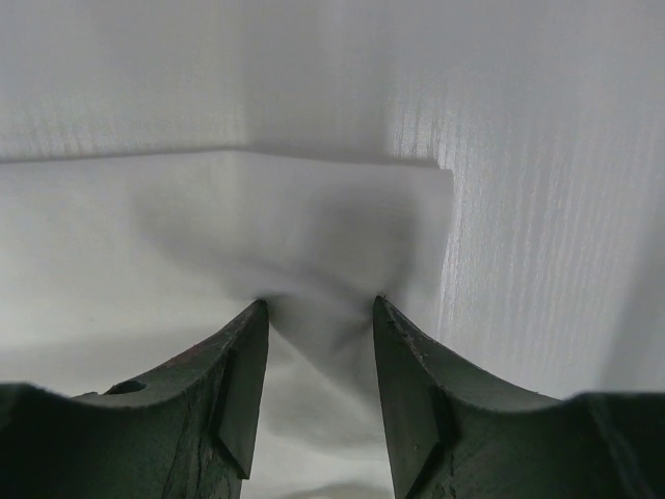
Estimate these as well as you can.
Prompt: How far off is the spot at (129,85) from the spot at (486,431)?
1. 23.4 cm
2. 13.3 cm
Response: 2.

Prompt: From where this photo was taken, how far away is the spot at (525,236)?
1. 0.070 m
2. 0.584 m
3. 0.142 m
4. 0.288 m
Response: 3.

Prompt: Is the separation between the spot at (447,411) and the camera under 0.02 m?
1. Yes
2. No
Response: 2.

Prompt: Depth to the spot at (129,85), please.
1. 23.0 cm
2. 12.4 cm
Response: 2.

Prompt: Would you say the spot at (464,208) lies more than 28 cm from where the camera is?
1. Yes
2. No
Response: 2.

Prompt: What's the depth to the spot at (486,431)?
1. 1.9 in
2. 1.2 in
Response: 1.

